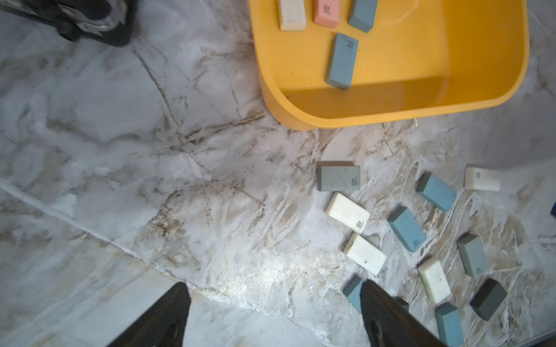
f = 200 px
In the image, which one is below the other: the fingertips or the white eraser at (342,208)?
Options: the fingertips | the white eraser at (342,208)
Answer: the fingertips
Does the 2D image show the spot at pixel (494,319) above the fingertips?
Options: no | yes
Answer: no
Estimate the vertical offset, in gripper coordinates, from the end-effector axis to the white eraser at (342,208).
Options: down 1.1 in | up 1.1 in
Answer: down 1.1 in
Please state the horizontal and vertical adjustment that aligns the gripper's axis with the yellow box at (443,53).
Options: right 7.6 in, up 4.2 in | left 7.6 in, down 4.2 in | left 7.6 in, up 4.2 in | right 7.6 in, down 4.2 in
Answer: right 7.6 in, up 4.2 in
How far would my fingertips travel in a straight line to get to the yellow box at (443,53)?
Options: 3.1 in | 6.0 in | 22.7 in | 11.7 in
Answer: 11.7 in
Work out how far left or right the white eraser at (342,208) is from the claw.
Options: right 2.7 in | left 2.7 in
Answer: right 2.7 in
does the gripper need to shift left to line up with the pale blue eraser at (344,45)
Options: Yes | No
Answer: No
